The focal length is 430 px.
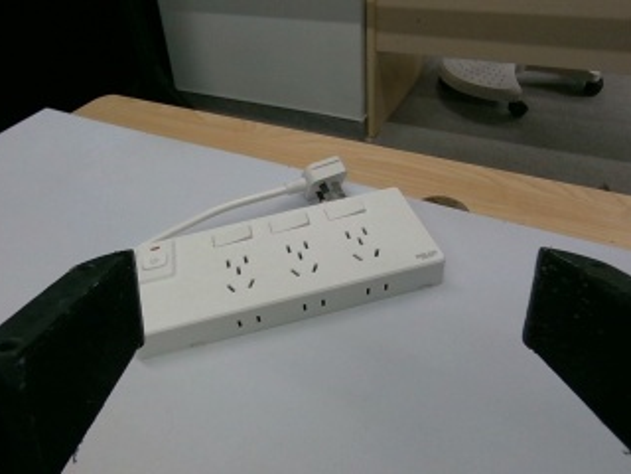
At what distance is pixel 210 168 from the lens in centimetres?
43.5

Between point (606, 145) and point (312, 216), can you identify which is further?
point (606, 145)

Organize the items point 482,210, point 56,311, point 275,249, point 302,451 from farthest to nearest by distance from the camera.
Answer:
1. point 482,210
2. point 275,249
3. point 302,451
4. point 56,311

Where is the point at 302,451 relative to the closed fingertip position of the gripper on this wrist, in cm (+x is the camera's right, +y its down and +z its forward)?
(-1.0, 10.8, 11.5)

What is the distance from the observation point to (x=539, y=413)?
234 millimetres

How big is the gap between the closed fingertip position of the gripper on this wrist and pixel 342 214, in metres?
0.22

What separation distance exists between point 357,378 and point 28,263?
0.29 metres

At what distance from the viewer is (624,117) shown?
1572mm

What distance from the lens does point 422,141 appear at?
5.162ft

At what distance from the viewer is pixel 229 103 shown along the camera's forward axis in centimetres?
176.3

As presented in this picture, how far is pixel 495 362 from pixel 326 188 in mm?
184

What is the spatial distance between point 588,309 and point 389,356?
0.636 feet

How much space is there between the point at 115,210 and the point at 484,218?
329 millimetres

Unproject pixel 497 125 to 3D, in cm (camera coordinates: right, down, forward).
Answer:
(67.1, -41.1, 160.9)

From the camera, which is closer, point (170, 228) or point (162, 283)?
point (162, 283)

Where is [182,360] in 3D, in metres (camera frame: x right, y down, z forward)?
(-0.087, 0.080, 0.274)

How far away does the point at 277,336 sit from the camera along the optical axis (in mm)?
282

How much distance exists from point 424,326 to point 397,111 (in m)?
1.59

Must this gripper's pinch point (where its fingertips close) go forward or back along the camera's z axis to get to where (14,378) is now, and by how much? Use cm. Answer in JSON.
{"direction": "back", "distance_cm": 5.7}

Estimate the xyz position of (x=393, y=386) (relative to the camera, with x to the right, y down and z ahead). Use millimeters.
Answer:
(45, 87, 252)

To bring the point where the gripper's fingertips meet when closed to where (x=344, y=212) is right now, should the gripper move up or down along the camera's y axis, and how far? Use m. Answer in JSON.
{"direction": "up", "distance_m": 0.025}

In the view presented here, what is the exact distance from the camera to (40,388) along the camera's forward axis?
60mm

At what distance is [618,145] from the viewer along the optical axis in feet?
4.78

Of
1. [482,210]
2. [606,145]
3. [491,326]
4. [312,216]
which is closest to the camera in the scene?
[491,326]

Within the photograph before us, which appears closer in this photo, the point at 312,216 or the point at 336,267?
the point at 336,267

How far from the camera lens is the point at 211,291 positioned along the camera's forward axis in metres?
0.28

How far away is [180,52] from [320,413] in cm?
179.6
